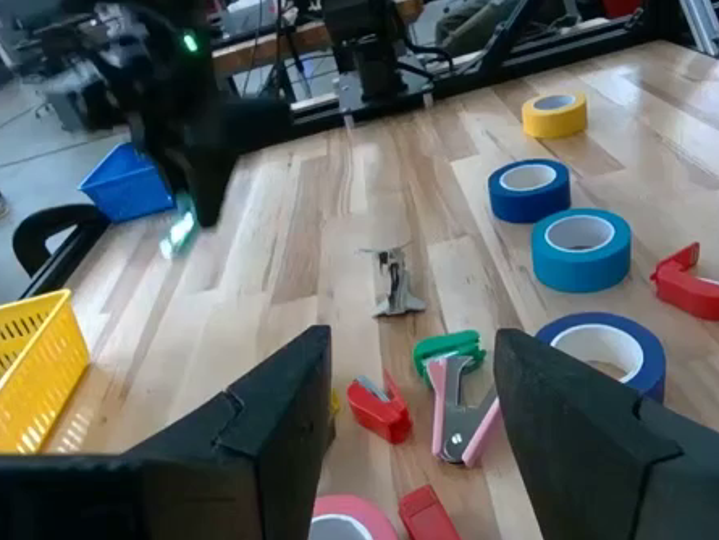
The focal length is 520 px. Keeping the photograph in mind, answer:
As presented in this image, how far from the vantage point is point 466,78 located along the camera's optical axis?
2.252 feet

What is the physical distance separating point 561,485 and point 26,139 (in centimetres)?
564.7

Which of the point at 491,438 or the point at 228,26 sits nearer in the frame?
the point at 491,438

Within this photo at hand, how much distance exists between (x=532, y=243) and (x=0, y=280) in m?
3.153

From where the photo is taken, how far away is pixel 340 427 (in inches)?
11.36

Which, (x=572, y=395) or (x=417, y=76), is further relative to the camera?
(x=417, y=76)

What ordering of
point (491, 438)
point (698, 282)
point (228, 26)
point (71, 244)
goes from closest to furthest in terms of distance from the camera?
point (491, 438)
point (698, 282)
point (71, 244)
point (228, 26)

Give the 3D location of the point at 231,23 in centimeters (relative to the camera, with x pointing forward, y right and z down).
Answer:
(185.1, -45.0, -87.2)

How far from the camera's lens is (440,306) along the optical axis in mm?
351

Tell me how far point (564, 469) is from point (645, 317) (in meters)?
0.254

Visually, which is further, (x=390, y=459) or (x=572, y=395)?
(x=390, y=459)

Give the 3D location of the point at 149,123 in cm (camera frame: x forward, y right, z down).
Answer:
(35.2, -14.1, -9.8)

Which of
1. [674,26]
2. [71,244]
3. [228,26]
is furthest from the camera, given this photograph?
[228,26]

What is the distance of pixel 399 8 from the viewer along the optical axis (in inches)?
27.00

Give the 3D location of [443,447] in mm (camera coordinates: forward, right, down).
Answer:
(249, 40, 84)

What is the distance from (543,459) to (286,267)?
376 mm

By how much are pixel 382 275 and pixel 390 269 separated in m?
0.010

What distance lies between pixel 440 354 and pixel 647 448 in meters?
0.235

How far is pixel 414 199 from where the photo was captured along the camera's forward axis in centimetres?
48.6

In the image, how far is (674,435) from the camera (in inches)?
2.45

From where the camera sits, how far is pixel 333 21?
61.6 centimetres

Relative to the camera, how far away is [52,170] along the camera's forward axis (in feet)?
12.928

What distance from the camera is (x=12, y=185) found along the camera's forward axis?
3890 millimetres
